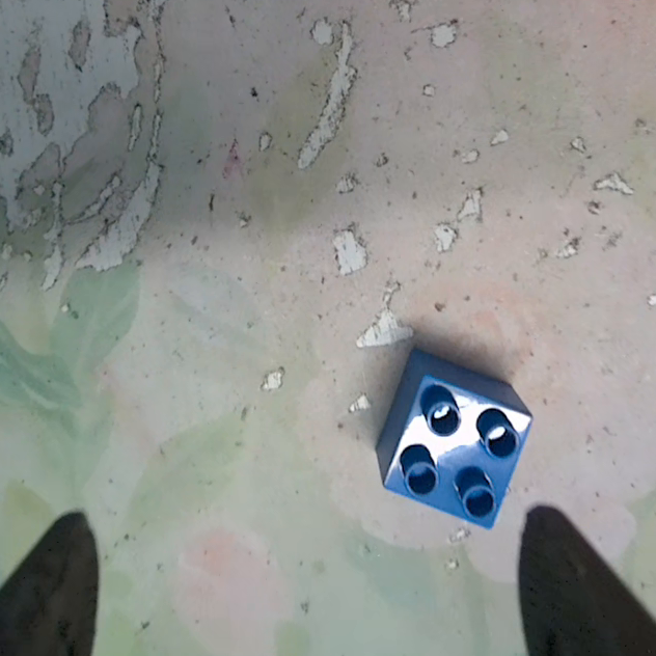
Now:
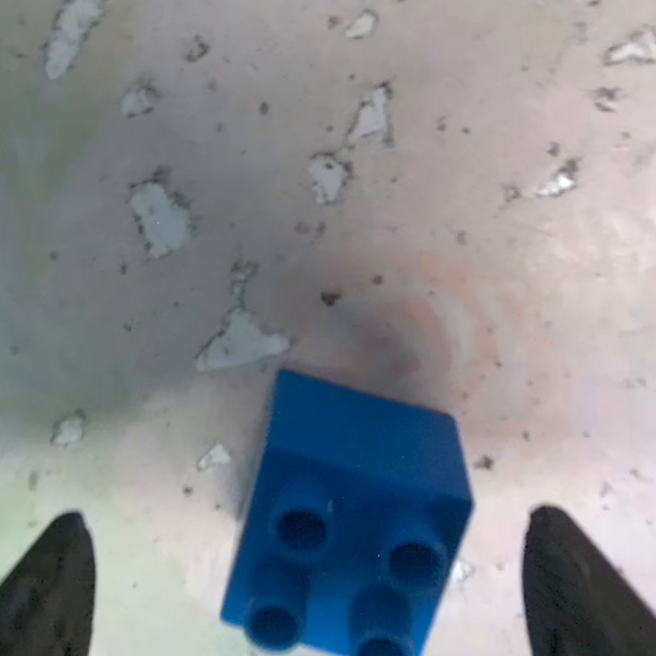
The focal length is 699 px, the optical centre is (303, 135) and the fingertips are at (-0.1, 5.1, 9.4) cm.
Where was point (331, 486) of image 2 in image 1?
[450, 400]
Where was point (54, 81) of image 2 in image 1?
[301, 169]
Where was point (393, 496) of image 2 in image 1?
[492, 407]
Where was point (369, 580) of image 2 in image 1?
[468, 459]
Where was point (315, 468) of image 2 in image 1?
[442, 389]
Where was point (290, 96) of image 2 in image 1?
[429, 190]
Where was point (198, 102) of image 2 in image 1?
[379, 188]
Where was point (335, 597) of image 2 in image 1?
[449, 472]
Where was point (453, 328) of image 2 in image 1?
[507, 330]
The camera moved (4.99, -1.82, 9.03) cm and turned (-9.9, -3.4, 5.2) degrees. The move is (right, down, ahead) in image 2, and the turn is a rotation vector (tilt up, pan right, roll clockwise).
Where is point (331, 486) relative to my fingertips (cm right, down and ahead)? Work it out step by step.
Match in image 1: (450, 400)
Lens distortion: small
Without the rotation = (450, 400) rotated by (9.9, 3.4, -5.2) degrees = (503, 257)
Parallax in y = 257 - 486 = -229 px
Pixels from centre = 257 - 135 = 122 px
Depth = (focal length * move down - pixels from centre * move ahead) / parallax = (699 * (-1.82) - 122 * 9.03) / (-229) = (-1272.18 - 1101.66) / (-229) = -2373.84 / (-229) = 10.4 cm
Right of the camera: about 0.4 cm
Down from the camera: about 4.8 cm
Offset = (right, down, depth) - fingertips = (0.4, 4.8, 10.4) - (-0.1, 5.1, 9.4) = (0.5, -0.3, 1.0) cm
Is that point where the fingertips would close? maybe
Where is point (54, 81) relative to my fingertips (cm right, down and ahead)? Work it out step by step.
Match in image 1: (301, 169)
Lens distortion: small
Without the rotation = (301, 169) rotated by (9.9, 3.4, -5.2) degrees = (340, 46)
Parallax in x = 340 - 54 = 286 px
Pixels from centre = 340 - 303 = 37 px
Depth = (focal length * move right - pixels from centre * move ahead) / parallax = (699 * 4.99 - 37 * 9.03) / 286 = (3488.01 - 334.11) / 286 = 3153.9 / 286 = 11.0 cm
Right of the camera = (x - centre x) * depth / focal length = (54 - 303) * 11.0 / 699 = -3.9 cm
Down from the camera = (y - centre y) * depth / focal length = (81 - 135) * 11.0 / 699 = -0.8 cm
Offset = (right, down, depth) - fingertips = (-3.9, -0.8, 11.0) - (-0.1, 5.1, 9.4) = (-3.8, -5.9, 1.6) cm
Is that point where the fingertips would close? no
